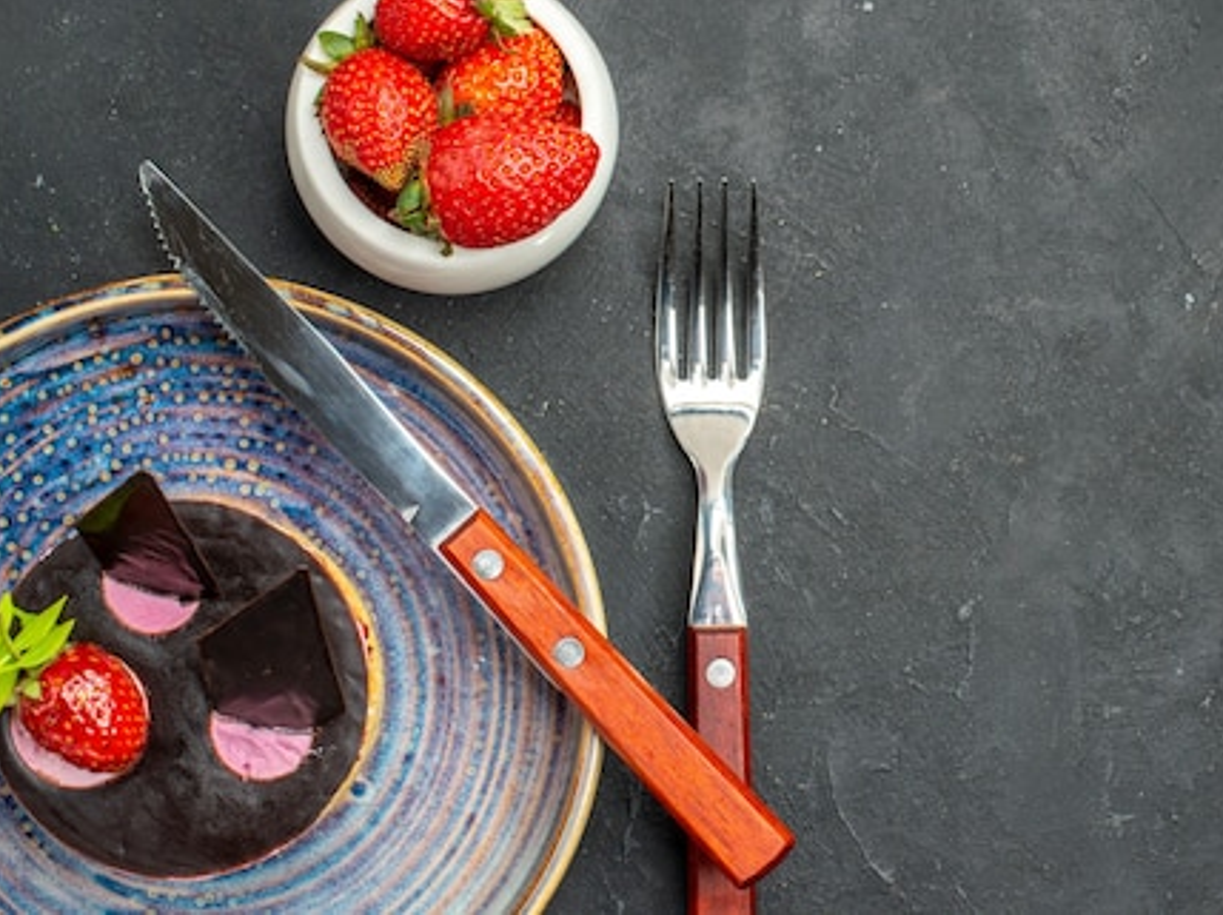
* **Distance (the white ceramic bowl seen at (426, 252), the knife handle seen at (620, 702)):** 11.6 cm.
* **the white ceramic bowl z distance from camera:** 78.5 cm.
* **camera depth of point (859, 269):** 84.3 cm.
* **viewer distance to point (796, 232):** 84.2 cm.
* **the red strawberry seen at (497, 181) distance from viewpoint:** 75.4 cm.
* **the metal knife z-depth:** 77.6 cm.
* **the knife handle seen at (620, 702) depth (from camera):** 77.4 cm.
